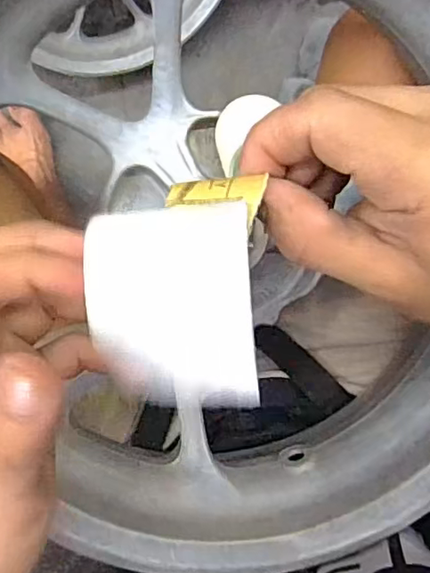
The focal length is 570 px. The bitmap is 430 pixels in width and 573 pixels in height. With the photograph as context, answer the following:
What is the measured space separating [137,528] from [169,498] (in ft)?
0.088

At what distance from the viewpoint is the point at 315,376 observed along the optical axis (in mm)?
433

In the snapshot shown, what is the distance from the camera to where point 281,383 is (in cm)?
44.0

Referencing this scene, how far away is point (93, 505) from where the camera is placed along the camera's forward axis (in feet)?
1.020

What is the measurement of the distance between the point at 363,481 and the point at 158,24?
0.284 m

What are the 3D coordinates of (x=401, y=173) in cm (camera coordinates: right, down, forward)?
(5.1, -3.3, 16.5)

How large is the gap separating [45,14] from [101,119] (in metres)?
0.066

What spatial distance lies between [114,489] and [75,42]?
62.2 centimetres

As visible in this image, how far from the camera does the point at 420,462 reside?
33.5cm

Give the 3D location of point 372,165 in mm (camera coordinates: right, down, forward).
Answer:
(44, -36, 167)

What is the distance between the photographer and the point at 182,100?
1.074 ft

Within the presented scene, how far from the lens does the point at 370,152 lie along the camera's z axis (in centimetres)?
16.6

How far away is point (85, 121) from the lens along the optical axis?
1.036 feet

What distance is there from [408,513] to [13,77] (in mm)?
314

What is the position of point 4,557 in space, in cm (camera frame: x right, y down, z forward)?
(-6.7, 8.4, 17.5)

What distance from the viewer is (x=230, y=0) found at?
81.8cm

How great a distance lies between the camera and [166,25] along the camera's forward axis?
0.993ft
